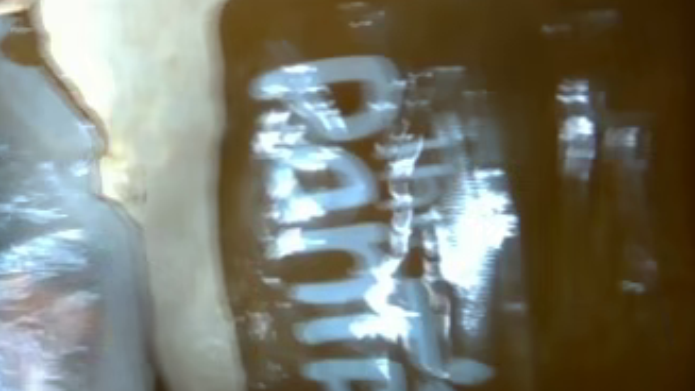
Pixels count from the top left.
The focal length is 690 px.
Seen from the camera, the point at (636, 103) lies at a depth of 3.5 in.
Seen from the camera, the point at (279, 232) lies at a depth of 4.1 in.
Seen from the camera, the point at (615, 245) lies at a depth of 3.6 in.
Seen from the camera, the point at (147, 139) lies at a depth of 4.4 in.
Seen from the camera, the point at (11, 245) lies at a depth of 4.9 in.
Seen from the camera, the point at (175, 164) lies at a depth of 4.4 in.
